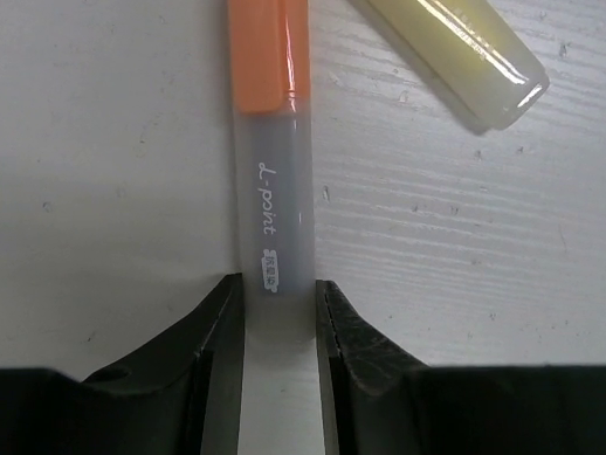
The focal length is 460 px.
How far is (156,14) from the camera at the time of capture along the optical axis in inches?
5.49

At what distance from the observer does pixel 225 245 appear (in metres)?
0.15

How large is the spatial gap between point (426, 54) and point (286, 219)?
0.07 meters

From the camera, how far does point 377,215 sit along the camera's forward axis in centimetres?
15.2

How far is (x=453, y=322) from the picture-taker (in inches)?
6.26

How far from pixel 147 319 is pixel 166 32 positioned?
0.09 meters

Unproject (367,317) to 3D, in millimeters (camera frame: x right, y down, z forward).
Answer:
(22, 31, 157)

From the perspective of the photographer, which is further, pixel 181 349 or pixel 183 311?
pixel 183 311

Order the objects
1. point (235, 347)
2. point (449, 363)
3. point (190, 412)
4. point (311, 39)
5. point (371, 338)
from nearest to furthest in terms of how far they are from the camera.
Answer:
point (190, 412), point (371, 338), point (235, 347), point (311, 39), point (449, 363)

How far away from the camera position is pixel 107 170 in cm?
14.5

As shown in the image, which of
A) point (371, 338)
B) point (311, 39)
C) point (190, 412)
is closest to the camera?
point (190, 412)

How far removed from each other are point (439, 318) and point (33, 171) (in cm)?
14.2

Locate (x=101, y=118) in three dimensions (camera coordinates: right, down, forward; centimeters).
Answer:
(-6.3, -3.4, 14.3)

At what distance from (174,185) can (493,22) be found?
4.32 inches

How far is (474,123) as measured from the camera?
0.492 ft

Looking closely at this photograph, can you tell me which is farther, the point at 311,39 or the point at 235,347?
the point at 311,39

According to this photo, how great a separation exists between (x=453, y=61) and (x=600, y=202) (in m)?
0.07

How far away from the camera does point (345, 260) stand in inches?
6.05

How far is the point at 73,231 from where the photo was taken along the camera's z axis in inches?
5.77

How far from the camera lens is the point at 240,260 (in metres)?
0.15

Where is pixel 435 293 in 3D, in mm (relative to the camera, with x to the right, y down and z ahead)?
(46, 23, 157)

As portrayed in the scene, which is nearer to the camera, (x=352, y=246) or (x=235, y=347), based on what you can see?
(x=235, y=347)
